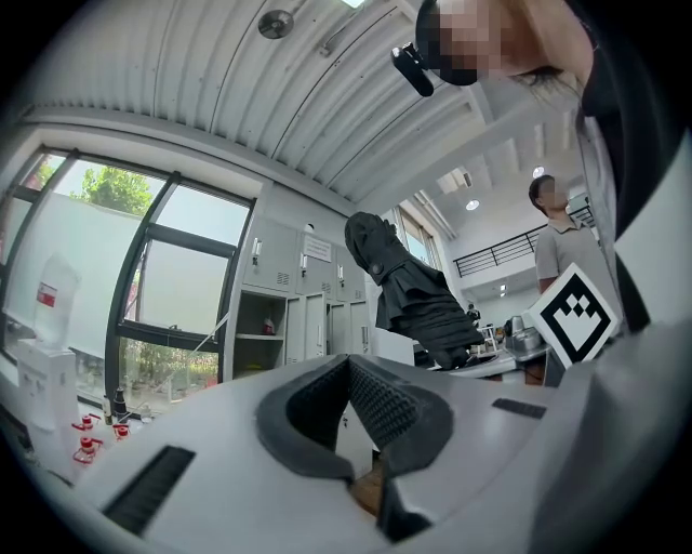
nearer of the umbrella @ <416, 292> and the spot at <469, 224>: the umbrella @ <416, 292>
